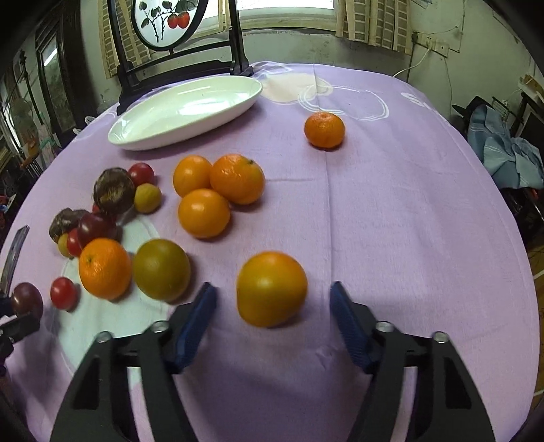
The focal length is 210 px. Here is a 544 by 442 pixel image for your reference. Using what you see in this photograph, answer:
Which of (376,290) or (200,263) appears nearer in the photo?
(376,290)

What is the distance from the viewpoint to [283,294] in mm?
94

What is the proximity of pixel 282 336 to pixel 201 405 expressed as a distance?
0.065 meters

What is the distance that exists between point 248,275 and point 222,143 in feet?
0.580

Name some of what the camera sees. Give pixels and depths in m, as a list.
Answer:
- white plate (184, 112): 0.286 m
- yellow-orange fruit (271, 288): 0.094 m
- greenish fruit (162, 269): 0.102 m
- purple cloth (391, 221): 0.145 m

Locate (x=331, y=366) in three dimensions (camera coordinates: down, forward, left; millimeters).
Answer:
(74, 95, -32)

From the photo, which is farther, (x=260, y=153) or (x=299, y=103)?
(x=299, y=103)

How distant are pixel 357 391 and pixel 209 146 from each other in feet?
0.848

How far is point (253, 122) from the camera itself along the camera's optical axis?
0.805ft

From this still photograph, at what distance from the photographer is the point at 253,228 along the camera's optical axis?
152 mm

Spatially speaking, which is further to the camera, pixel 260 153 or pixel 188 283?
pixel 260 153

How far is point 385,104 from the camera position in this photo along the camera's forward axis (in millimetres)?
267

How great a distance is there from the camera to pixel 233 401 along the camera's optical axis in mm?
85

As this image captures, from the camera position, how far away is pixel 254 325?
10.5cm

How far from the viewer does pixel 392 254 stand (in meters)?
0.129

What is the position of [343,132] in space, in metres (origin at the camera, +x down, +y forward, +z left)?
(-0.103, 0.191, -0.073)

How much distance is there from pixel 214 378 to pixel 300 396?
1.92 inches

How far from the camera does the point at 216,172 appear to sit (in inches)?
5.67
